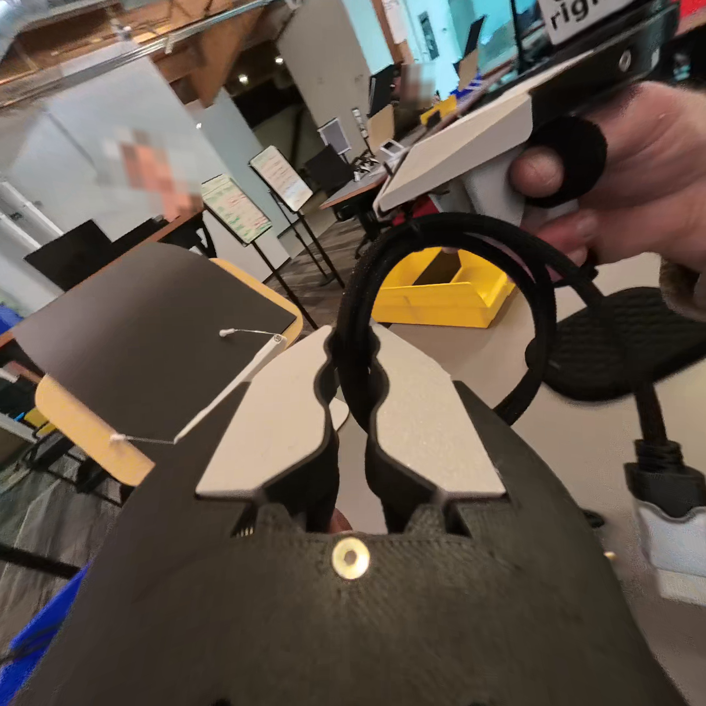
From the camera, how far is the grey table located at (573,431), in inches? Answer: 12.7 in
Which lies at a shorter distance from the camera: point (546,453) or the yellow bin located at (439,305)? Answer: Point (546,453)
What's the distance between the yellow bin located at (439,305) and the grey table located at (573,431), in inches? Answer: 10.6 in
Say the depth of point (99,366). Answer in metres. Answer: 0.429 m
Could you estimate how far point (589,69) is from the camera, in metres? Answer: 0.108 m
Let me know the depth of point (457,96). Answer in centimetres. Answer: 298.3 cm
